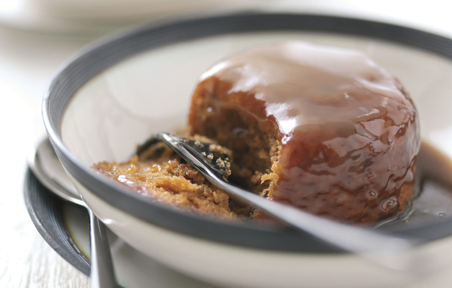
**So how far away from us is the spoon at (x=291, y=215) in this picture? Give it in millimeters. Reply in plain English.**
The estimated depth of the spoon at (x=291, y=215) from the camera is 211 millimeters.

